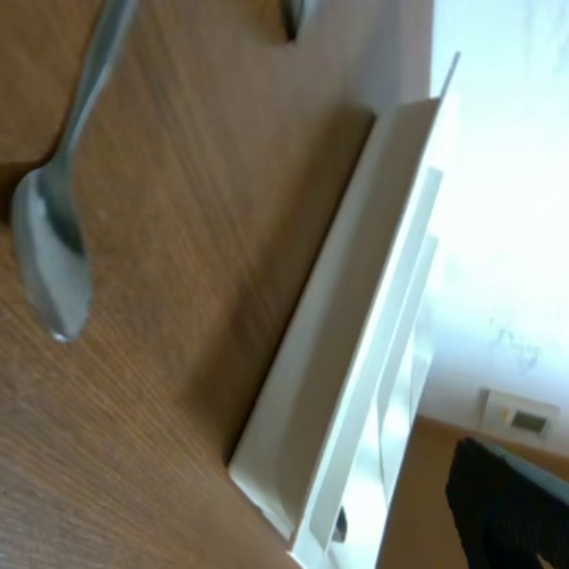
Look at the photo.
**Question:** Is the metal spoon near 45,222 located at the right of the gripper, in this picture?
**Answer:** No

**Question:** Advance the TCP 2 in along its approach direction: would it remain short of the metal spoon near 45,222?
**Answer:** No

**Question:** Would the jaws have to travel up or down in the wrist-cam image to be aimed directly at the metal spoon near 45,222?
**Answer:** up

